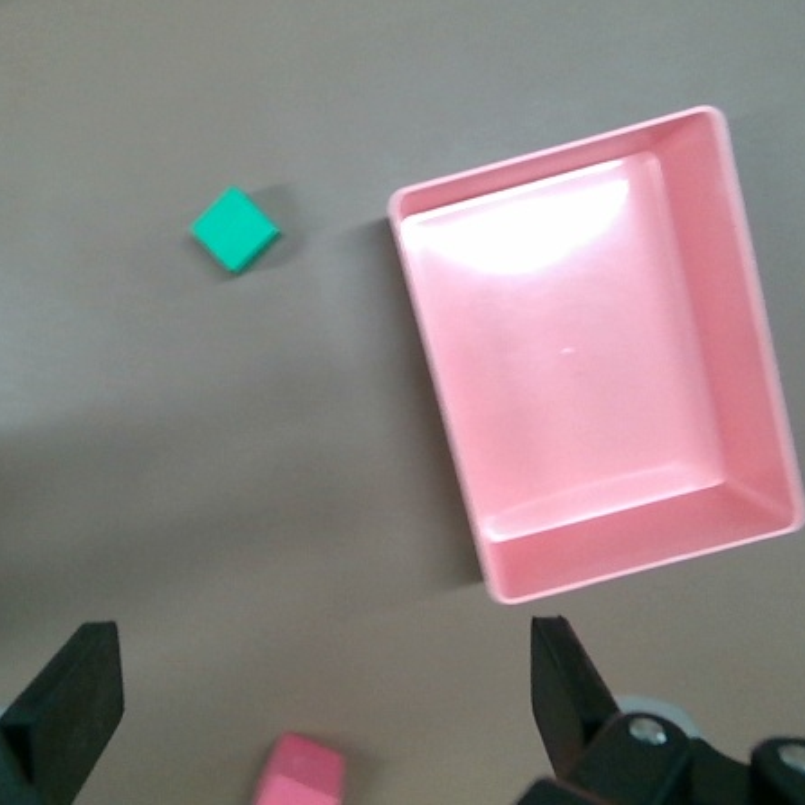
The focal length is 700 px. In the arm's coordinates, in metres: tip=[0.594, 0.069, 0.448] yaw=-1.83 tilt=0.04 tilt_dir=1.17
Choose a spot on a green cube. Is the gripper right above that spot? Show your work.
Green cube: at (233, 228)
Where the gripper would land: (375, 386)
Offset right in the image ≈ -0.109 m
Offset up in the image ≈ 0.133 m
Image right, in the arm's axes = (cos(yaw), sin(yaw)) = (cos(-1.83), sin(-1.83)) = (-0.256, -0.967)
Image up, in the arm's axes = (-sin(yaw), cos(yaw)) = (0.967, -0.256)
Move = offset right × image right + offset up × image up = -0.109 × (-0.256, -0.967) + 0.133 × (0.967, -0.256) = (0.157, 0.071) m
Goal = tip + move = (0.594, 0.069) + (0.157, 0.071) = (0.751, 0.140) m
Length of the move = √(0.157² + 0.071²) = 0.172 m
Lined up (within 0.02 m)? 0.172 ≥ 0.02, so no
